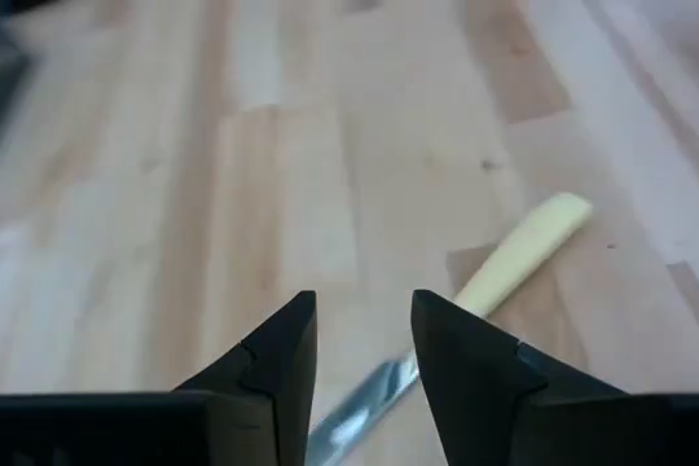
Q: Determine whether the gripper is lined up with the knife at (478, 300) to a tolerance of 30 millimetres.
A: nope
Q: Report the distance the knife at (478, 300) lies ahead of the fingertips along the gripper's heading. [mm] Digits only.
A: 73
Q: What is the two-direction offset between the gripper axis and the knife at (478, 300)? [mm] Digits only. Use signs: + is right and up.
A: (59, -37)
